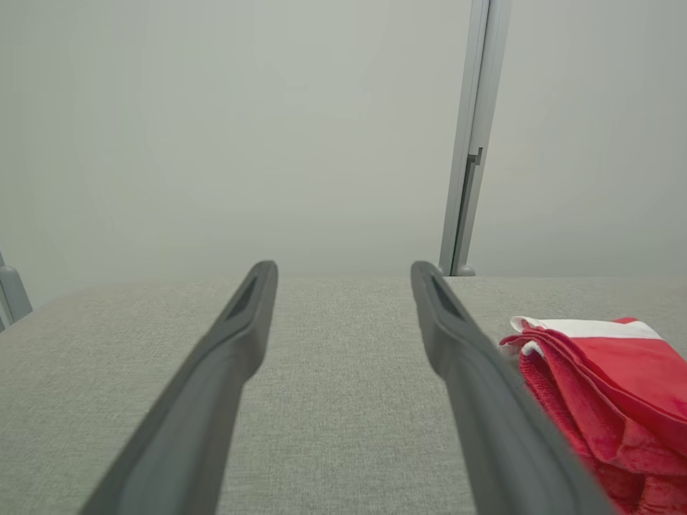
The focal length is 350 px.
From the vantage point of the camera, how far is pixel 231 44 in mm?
608

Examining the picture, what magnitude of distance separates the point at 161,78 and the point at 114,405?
58.6cm

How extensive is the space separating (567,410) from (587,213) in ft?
2.187

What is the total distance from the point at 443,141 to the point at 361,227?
0.238 m

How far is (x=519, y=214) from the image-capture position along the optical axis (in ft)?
2.424

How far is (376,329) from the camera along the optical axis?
1.185ft

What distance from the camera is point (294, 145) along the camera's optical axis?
679 mm

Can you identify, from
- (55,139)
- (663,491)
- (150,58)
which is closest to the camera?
(663,491)

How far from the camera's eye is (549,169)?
2.287 ft

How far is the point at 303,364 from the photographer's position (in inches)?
12.33

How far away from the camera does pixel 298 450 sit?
0.784 ft

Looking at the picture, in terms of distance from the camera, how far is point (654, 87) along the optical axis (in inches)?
24.64

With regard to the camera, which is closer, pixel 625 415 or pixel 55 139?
pixel 625 415

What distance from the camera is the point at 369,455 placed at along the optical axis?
0.235 meters

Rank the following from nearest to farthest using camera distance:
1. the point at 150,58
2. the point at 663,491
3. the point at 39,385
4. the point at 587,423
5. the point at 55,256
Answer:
the point at 663,491
the point at 587,423
the point at 39,385
the point at 150,58
the point at 55,256

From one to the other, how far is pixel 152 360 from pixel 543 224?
0.760 m

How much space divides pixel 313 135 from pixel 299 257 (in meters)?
0.263

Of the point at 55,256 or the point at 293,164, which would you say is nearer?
the point at 293,164

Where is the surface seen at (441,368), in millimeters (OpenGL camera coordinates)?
(22, -25, -81)

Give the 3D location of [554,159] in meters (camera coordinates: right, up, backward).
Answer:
(0.427, 0.198, -0.688)

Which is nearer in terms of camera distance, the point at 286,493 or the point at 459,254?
the point at 286,493

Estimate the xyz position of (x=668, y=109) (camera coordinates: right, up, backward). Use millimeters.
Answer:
(640, 292, -641)
